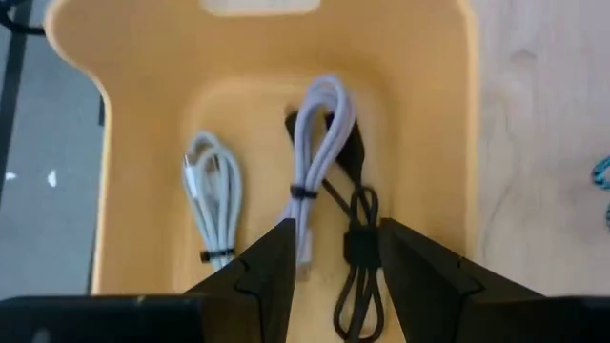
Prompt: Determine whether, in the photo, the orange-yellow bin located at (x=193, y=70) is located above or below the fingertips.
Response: above

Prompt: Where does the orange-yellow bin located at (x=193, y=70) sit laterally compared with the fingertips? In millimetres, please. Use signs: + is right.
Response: -71

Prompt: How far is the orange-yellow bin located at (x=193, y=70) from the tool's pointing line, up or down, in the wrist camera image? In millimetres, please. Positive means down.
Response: -52

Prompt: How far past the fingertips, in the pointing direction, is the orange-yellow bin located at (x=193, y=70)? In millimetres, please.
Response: 75

